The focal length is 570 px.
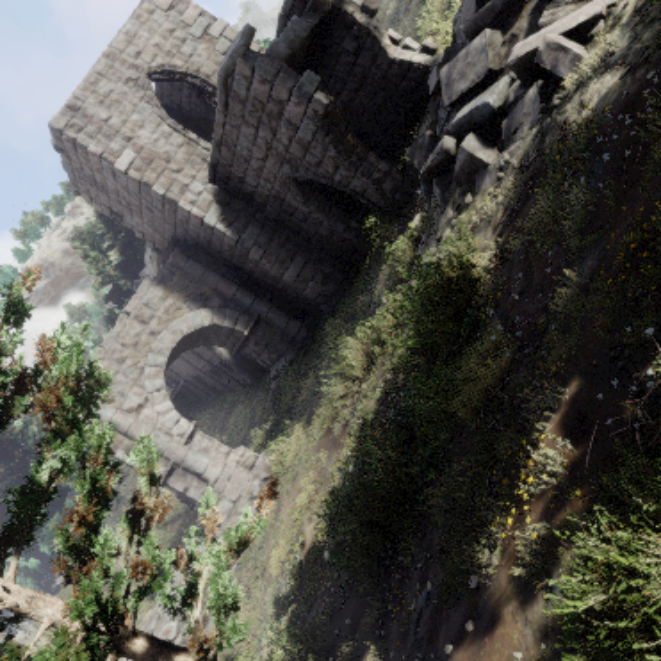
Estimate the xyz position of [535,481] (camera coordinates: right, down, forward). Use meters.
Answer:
(1.58, 1.19, 4.47)

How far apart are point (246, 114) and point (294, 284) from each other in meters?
5.81

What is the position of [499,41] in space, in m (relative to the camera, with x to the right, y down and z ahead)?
(2.51, -4.31, 9.17)

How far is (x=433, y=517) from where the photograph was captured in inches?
246

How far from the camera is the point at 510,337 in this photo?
5983 millimetres

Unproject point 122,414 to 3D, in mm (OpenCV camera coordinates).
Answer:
(-6494, 2630, 17086)

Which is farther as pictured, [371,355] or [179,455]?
[179,455]

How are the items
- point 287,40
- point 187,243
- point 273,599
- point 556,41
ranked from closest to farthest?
point 556,41 → point 273,599 → point 287,40 → point 187,243

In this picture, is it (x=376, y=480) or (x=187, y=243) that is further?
(x=187, y=243)

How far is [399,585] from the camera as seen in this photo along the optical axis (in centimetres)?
684

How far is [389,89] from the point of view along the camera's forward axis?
15.4 m

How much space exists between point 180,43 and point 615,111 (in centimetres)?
1553

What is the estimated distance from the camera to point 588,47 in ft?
23.8

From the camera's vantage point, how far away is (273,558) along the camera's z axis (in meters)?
12.0

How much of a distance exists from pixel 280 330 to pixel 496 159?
11737 mm

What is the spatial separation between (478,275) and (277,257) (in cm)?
1019

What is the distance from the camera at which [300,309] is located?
1980cm

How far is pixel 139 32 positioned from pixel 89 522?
16.9 meters

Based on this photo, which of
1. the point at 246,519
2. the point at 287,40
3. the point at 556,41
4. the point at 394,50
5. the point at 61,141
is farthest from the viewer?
the point at 61,141

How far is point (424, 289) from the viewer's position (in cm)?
878

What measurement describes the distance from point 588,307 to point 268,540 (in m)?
11.4

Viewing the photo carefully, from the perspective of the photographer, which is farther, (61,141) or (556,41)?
(61,141)

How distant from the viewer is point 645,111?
5499mm
